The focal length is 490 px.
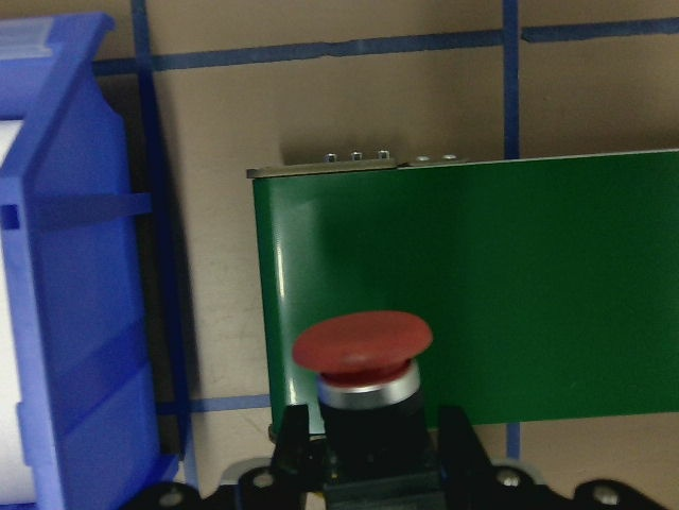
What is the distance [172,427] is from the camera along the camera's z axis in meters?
0.362

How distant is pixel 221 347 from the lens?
35.4cm

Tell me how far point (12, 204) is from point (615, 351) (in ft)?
1.023

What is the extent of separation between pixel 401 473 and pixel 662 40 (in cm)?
34.4

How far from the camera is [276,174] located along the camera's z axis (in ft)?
0.866

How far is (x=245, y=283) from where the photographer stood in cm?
34.7

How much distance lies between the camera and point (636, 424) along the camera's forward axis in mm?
365

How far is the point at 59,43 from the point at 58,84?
3.9cm

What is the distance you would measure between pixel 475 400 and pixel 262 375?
15.3 centimetres

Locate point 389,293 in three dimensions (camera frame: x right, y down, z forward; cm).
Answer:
(2.7, 2.1, 27.7)

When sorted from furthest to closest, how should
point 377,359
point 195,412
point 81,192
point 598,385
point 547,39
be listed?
point 195,412, point 547,39, point 598,385, point 81,192, point 377,359

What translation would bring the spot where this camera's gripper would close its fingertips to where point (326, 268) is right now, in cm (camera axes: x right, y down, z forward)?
(-2.1, -5.1, 11.4)

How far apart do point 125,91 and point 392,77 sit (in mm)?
177

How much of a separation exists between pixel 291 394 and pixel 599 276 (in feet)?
0.612

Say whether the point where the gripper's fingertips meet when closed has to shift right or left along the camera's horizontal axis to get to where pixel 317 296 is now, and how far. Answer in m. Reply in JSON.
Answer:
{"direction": "left", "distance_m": 0.026}

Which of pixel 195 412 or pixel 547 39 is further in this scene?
pixel 195 412

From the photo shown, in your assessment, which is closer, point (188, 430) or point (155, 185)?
point (155, 185)

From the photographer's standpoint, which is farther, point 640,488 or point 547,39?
point 640,488

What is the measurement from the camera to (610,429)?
0.366 metres

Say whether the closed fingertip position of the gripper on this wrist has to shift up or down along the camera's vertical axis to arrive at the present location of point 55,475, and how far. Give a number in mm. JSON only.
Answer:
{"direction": "down", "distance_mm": 39}

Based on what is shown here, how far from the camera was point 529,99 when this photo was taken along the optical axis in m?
0.328

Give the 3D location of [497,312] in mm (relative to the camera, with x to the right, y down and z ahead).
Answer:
(88, 32, 279)

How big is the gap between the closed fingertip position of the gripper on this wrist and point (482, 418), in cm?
14.8

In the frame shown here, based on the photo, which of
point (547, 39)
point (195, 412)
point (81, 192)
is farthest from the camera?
point (195, 412)

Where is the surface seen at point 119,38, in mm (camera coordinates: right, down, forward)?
(-146, -143, 321)

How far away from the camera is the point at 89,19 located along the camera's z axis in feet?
0.889

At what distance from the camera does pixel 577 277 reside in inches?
10.85
